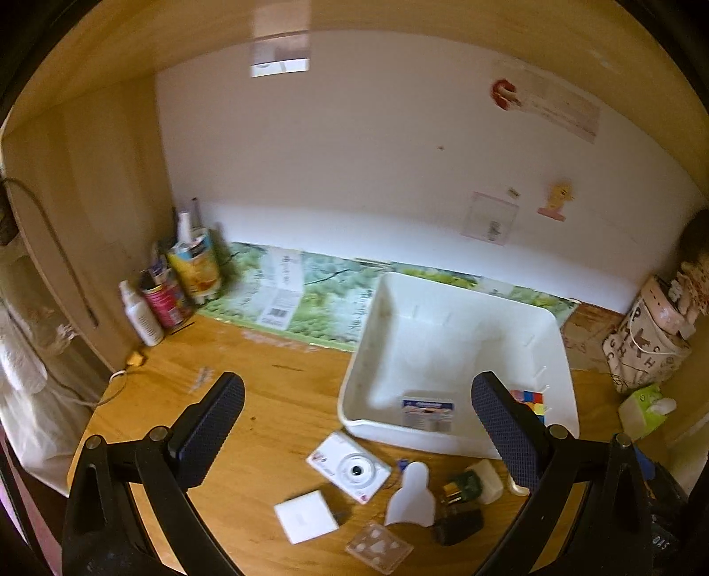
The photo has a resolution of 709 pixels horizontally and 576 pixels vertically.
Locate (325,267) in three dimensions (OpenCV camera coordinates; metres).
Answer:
(-0.049, -0.048, 0.451)

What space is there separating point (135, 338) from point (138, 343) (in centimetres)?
1.3

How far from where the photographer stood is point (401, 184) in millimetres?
337

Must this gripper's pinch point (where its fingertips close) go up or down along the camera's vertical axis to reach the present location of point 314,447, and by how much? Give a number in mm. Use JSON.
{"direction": "down", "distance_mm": 155}

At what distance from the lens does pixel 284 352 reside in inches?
15.95

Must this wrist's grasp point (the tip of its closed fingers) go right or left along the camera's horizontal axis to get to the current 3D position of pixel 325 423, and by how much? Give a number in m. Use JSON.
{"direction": "left", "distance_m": 0.038}

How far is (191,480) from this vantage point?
0.057 metres

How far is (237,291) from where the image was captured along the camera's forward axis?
1.624 ft

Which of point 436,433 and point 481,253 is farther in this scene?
point 481,253

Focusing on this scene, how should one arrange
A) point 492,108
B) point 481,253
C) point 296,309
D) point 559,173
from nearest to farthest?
point 492,108 → point 559,173 → point 481,253 → point 296,309

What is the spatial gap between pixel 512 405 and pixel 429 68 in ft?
1.105

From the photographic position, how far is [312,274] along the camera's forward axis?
468mm

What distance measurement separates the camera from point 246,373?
372 mm

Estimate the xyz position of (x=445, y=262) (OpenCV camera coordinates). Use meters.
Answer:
(0.139, -0.052, 0.400)

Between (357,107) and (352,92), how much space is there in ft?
0.066

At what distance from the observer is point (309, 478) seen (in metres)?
0.270

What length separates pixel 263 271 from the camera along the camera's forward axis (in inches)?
19.24

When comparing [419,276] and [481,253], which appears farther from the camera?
[419,276]

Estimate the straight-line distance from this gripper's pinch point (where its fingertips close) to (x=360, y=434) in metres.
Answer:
0.216

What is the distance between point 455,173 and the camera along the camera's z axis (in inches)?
12.19

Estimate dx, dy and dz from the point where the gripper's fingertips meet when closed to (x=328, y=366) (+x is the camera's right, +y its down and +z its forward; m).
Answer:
(-0.039, 0.069, 0.263)

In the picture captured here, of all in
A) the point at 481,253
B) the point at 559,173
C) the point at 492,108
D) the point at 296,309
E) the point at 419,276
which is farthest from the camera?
the point at 296,309

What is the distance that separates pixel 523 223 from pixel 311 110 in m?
0.329

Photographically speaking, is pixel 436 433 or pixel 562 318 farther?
pixel 562 318

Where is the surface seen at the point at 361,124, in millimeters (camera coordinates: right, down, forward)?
(8, -214, 292)

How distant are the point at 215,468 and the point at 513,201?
20.75 inches

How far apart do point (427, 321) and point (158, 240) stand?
1.641 ft
